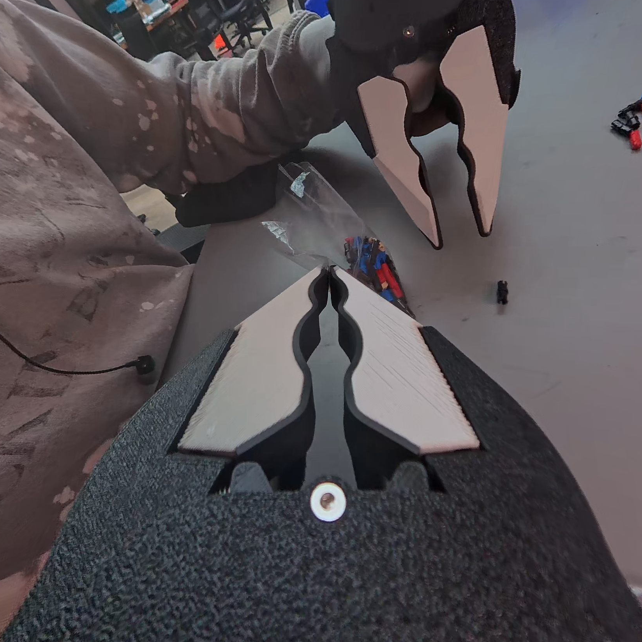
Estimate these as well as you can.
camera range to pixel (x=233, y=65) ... 299 millimetres
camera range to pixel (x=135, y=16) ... 2457 millimetres
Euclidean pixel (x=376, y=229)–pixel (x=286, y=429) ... 214 millimetres
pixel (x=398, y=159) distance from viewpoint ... 170 millimetres
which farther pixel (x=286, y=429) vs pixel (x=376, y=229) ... pixel (x=376, y=229)
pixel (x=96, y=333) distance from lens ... 230 millimetres
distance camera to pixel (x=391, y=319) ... 99 millimetres
